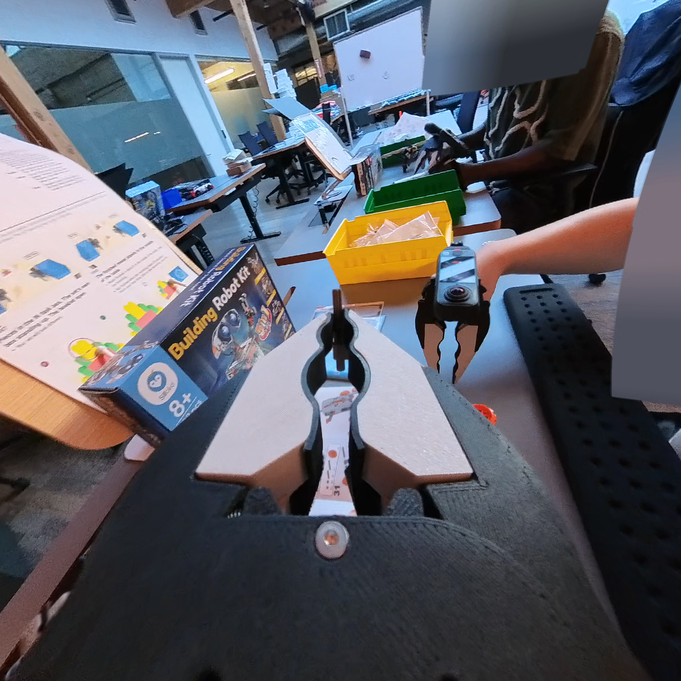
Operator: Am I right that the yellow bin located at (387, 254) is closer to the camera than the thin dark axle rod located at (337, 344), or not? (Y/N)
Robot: N
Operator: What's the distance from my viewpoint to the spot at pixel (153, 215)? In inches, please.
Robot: 83.1 in
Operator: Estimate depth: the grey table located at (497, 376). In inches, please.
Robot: 17.1 in
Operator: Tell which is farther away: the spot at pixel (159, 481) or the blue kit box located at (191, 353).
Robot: the blue kit box located at (191, 353)
